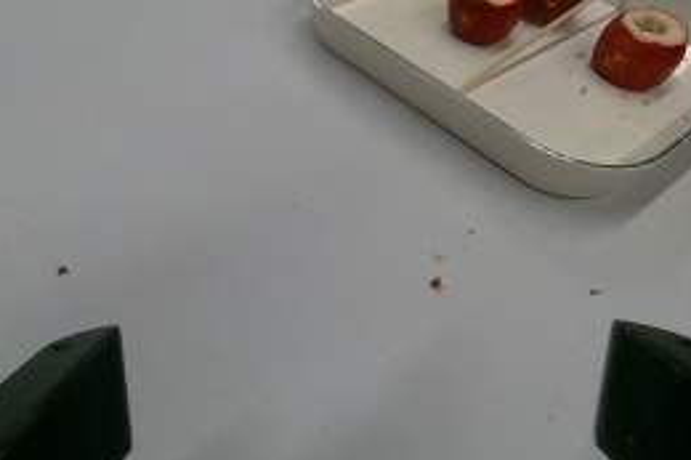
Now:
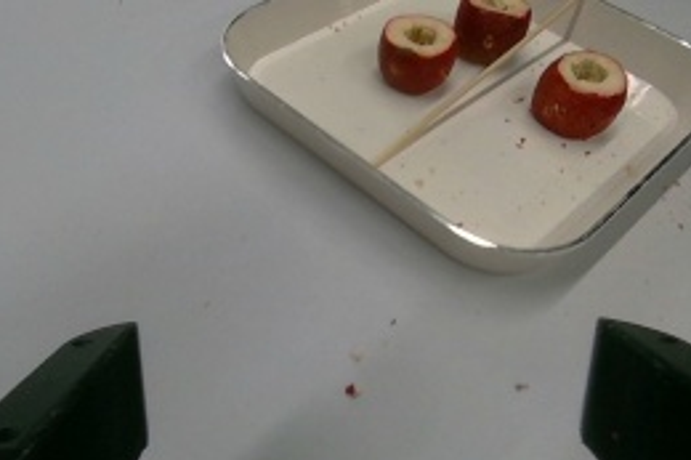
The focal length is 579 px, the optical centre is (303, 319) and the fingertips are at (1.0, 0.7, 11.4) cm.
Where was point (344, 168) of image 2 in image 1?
[420, 99]
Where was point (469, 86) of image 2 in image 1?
[532, 39]
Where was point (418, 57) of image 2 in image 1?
[489, 5]
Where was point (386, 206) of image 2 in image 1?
[460, 136]
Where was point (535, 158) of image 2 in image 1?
[597, 104]
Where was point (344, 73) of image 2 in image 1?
[413, 25]
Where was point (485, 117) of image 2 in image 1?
[548, 68]
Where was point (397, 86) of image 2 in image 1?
[465, 36]
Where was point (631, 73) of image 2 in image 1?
[689, 30]
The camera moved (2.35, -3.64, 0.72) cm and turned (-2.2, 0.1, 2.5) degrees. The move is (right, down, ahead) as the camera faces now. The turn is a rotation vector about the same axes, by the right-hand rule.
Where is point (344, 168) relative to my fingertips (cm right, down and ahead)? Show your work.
Match in image 1: (420, 99)
Lens distortion: small
Corrected for the turn = (420, 99) rotated by (2.2, -0.1, -2.5) degrees = (410, 68)
Disparity in y = 68 - 168 = -100 px
Pixels from centre = 68 - 319 = -251 px
Depth = (focal length × move down - pixels from centre × move ahead) / disparity = (579 × (-3.64) - (-251) × 0.72) / (-100) = (-2107.56 - (-180.72)) / (-100) = -1926.84 / (-100) = 19.3 cm
Right of the camera = (x - centre x) × depth / focal length = (344 - 303) × 19.3 / 579 = 1.4 cm
Down from the camera = (y - centre y) × depth / focal length = (168 - 319) × 19.3 / 579 = -5.0 cm
Offset = (right, down, depth) - fingertips = (1.4, -5.0, 19.3) - (1.0, 0.7, 11.4) = (0.4, -5.7, 7.9) cm
Between the fingers? no
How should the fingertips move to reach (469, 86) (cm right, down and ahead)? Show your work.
Match in image 1: (532, 39)
Lens distortion: small
Corrected for the turn = (532, 39) rotated by (2.2, -0.1, -2.5) degrees = (522, 1)
Disparity in y = 1 - 86 = -85 px
Pixels from centre = 1 - 319 = -318 px
Depth = (focal length × move down - pixels from centre × move ahead) / disparity = (579 × (-3.64) - (-318) × 0.72) / (-85) = (-2107.56 - (-228.96)) / (-85) = -1878.6 / (-85) = 22.1 cm
Right of the camera = (x - centre x) × depth / focal length = (469 - 303) × 22.1 / 579 = 6.3 cm
Down from the camera = (y - centre y) × depth / focal length = (86 - 319) × 22.1 / 579 = -8.9 cm
Offset = (right, down, depth) - fingertips = (6.3, -8.9, 22.1) - (1.0, 0.7, 11.4) = (5.3, -9.6, 10.7) cm
Between the fingers? no
